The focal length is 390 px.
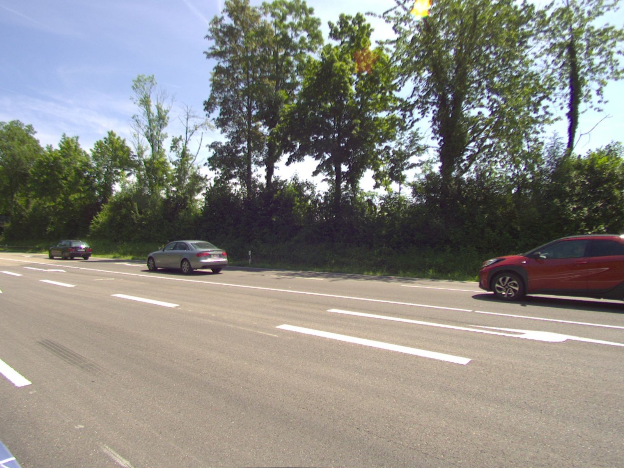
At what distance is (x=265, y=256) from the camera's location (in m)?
25.9

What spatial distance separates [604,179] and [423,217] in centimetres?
775

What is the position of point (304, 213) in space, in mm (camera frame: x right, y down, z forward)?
(-585, -1401, 27227)

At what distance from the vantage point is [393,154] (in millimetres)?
23776

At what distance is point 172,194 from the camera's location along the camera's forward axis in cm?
3624

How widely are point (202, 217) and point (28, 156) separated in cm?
4784

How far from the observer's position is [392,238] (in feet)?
72.4

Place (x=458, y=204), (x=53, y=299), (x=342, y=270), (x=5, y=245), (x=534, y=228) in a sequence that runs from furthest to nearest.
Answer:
(x=5, y=245)
(x=342, y=270)
(x=458, y=204)
(x=534, y=228)
(x=53, y=299)

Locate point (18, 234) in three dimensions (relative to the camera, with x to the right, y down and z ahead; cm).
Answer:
(-4921, 12, 6208)

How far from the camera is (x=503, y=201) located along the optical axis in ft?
64.3

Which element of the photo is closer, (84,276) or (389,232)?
(84,276)

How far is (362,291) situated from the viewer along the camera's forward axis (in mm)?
11111

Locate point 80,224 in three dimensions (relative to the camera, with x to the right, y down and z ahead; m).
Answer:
(-29.77, -1.25, 48.04)

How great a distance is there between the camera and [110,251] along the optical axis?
39528mm

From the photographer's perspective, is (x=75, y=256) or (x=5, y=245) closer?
(x=75, y=256)

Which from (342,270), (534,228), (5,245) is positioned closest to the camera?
(534,228)

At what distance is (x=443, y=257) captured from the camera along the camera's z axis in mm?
19759

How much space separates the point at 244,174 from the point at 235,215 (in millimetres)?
3244

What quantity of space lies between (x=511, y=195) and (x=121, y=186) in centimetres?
3977

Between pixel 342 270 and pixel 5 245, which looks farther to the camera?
pixel 5 245

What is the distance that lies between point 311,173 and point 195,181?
1203 centimetres

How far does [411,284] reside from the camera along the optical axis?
13631 mm

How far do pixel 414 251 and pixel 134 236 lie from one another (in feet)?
96.9
